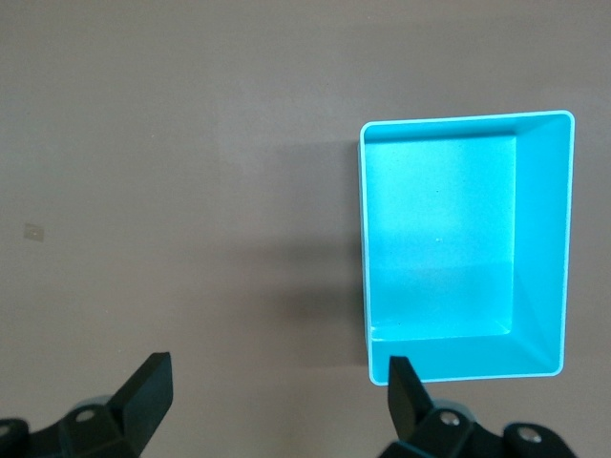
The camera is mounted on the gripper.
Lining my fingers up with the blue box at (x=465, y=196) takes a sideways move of 24 centimeters to the right.
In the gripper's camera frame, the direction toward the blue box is up.
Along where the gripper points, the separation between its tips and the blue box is 36 centimeters.
